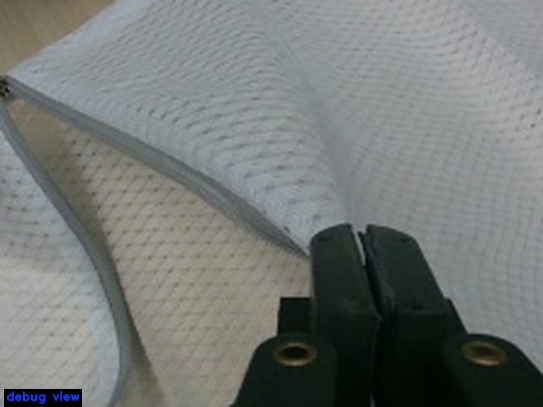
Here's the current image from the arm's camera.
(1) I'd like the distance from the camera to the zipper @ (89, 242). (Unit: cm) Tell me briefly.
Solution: From the lens, the zipper @ (89, 242) is about 22.3cm away.
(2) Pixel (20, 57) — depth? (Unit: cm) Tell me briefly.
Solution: The image puts pixel (20, 57) at a depth of 29.2cm.
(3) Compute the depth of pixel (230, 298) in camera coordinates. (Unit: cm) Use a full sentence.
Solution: From the look of it, pixel (230, 298) is 21.7cm from the camera.
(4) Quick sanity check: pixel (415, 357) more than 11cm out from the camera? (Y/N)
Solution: N
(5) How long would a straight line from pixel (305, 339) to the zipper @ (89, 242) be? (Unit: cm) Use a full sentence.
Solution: A straight line from pixel (305, 339) to the zipper @ (89, 242) would be 16.9cm long.
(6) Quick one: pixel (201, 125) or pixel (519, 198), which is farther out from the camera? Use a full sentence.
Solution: Between pixel (201, 125) and pixel (519, 198), the one that lies farther from the camera is pixel (519, 198).
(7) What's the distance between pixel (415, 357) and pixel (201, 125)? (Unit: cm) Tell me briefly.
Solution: The distance of pixel (415, 357) from pixel (201, 125) is about 13.3cm.
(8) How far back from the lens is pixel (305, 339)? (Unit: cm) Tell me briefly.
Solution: The range from the camera to pixel (305, 339) is 7.4cm.
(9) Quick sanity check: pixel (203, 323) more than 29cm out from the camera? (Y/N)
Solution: N
